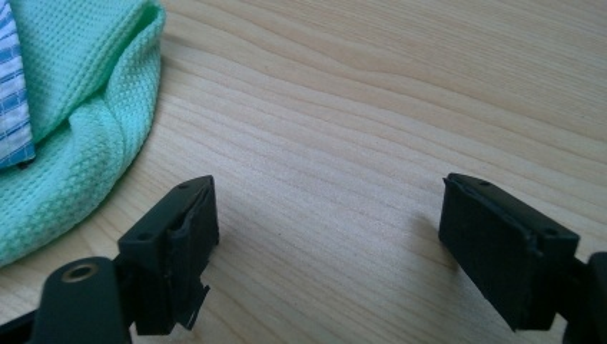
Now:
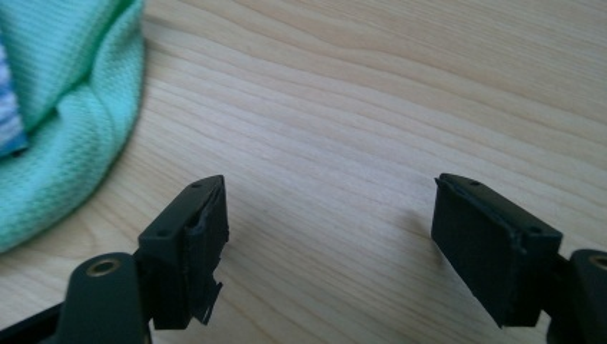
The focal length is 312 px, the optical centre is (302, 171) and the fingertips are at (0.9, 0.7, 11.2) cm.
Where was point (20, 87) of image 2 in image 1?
[33, 98]
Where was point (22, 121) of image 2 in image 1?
[31, 131]
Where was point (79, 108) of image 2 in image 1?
[91, 120]
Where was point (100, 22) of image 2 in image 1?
[120, 37]
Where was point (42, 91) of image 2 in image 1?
[55, 102]
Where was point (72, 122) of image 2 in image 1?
[83, 134]
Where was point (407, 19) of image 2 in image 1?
[425, 44]
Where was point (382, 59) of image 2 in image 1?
[402, 83]
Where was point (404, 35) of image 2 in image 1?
[423, 59]
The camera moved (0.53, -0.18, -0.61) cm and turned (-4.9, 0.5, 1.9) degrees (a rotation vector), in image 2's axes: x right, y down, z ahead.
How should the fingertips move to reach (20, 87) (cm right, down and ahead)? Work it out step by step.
Match in image 1: (33, 98)
Lens distortion: small
Corrected for the turn = (33, 98) rotated by (4.9, -0.5, -1.9) degrees = (19, 78)
Disparity in y = 78 - 87 = -9 px, too small to triangulate
Estimated depth: about 12.3 cm
Right of the camera = (x - centre x) * depth / focal length = (20 - 302) * 12.3 / 312 = -11.1 cm
Down from the camera = (y - centre y) * depth / focal length = (87 - 171) * 12.3 / 312 = -3.3 cm
From the fingertips = (right, down, depth) - fingertips = (-11.1, -3.3, 12.3) - (0.9, 0.7, 11.2) = (-12.0, -4.0, 1.1) cm
Between the fingers? no
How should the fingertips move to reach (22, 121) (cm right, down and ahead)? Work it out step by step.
Match in image 1: (31, 131)
Lens distortion: small
Corrected for the turn = (31, 131) rotated by (4.9, -0.5, -1.9) degrees = (21, 112)
Disparity in y = 112 - 121 = -9 px, too small to triangulate
Estimated depth: about 12.0 cm
Right of the camera: about -10.9 cm
Down from the camera: about -2.0 cm
From the fingertips = (right, down, depth) - fingertips = (-10.9, -2.0, 12.0) - (0.9, 0.7, 11.2) = (-11.8, -2.7, 0.8) cm
Between the fingers? no
